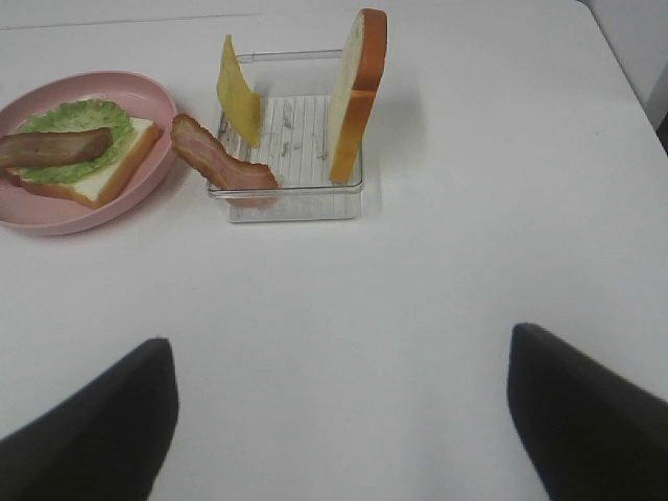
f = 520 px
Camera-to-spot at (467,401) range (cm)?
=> About 36.6 centimetres.
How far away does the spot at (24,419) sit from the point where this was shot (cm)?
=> The spot at (24,419) sits about 38.2 centimetres away.
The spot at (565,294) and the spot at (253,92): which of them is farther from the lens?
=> The spot at (253,92) sits farther back.
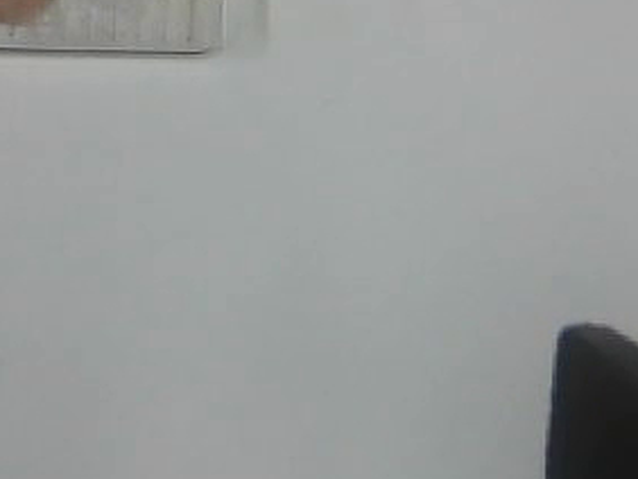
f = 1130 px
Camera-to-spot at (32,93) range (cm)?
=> About 44.9 centimetres.
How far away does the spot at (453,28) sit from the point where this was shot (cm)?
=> The spot at (453,28) sits about 48.7 centimetres away.
